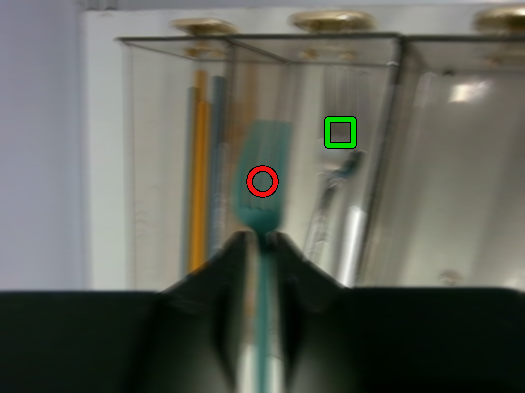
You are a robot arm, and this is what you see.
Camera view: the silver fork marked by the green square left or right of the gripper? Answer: Right.
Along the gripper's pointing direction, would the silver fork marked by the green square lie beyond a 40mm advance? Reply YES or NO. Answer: YES.
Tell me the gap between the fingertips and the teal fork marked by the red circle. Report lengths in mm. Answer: 28mm.
